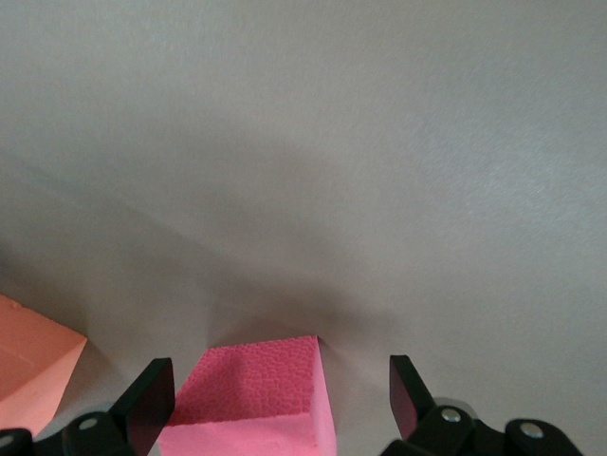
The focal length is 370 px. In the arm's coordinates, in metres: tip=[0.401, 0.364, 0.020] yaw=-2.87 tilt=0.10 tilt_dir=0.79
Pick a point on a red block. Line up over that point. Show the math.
Red block: at (252, 409)
Going straight down, the gripper lands at: (281, 363)
Gap right in the picture ≈ -0.006 m
Gap up in the picture ≈ -0.003 m
Picture right, in the arm's axes = (cos(yaw), sin(yaw)) = (cos(-2.87), sin(-2.87)) = (-0.963, -0.268)
Picture up, in the arm's axes = (-sin(yaw), cos(yaw)) = (0.268, -0.963)
Move = gap right * picture right + gap up * picture up = -0.006 * (-0.963, -0.268) + (-0.003) * (0.268, -0.963) = (0.005, 0.004) m
Target = tip + move = (0.401, 0.364) + (0.005, 0.004) = (0.406, 0.368) m
Distance to move = sqrt(0.005^2 + 0.004^2) = 0.006 m
Lined up before moving (within 0.02 m)? 0.006 < 0.02, so yes
